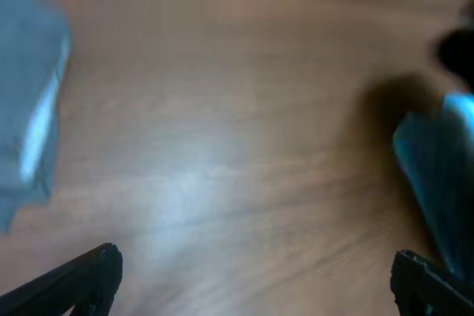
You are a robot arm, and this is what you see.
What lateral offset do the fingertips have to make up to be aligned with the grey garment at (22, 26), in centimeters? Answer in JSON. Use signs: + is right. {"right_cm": -29}
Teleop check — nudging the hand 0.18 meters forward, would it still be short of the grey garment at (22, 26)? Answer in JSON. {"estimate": true}
